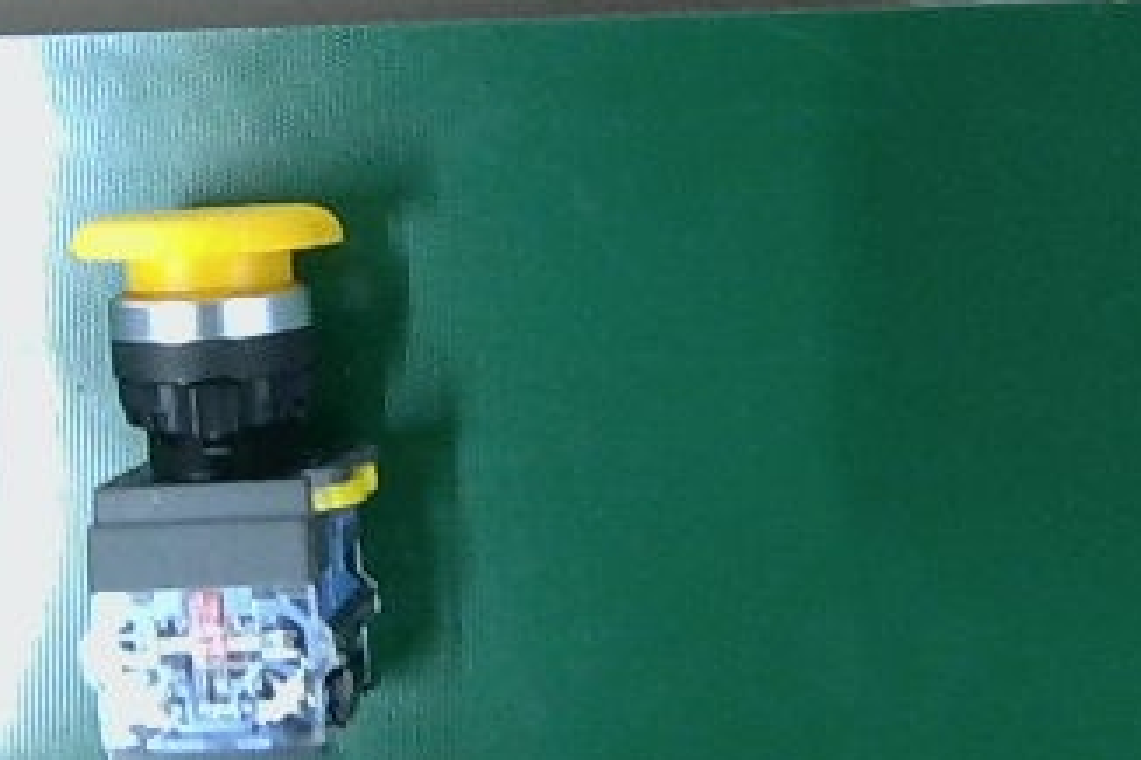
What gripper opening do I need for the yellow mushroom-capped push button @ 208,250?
1.3 cm.
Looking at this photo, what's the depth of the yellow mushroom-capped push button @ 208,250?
24.1 cm.
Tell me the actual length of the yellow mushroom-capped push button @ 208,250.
3.3 cm.
